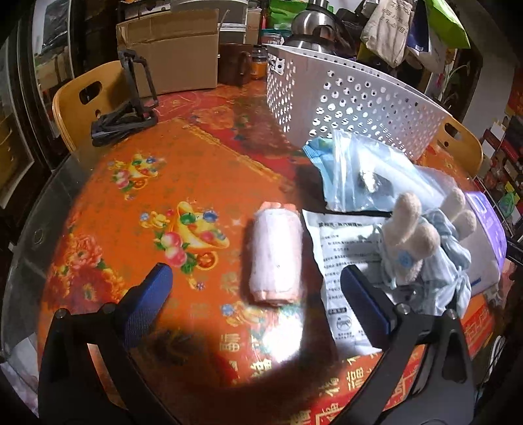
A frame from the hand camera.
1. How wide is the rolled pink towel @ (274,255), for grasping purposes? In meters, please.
Best guess: 0.035 meters.
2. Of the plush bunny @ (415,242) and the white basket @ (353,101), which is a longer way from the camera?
The white basket is the more distant one.
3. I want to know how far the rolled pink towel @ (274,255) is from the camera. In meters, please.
0.122 meters.
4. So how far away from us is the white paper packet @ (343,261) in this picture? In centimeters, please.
Around 13.3 centimeters.
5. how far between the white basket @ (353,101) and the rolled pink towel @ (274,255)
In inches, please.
7.1 inches or so.
